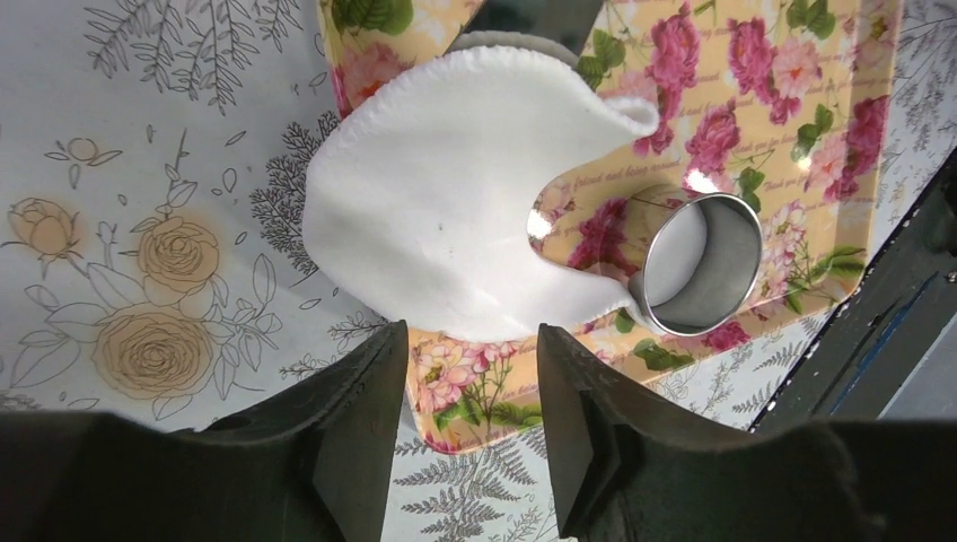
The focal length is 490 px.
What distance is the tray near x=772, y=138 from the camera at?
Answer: 261 millimetres
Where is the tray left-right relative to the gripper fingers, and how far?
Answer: right 160 millimetres
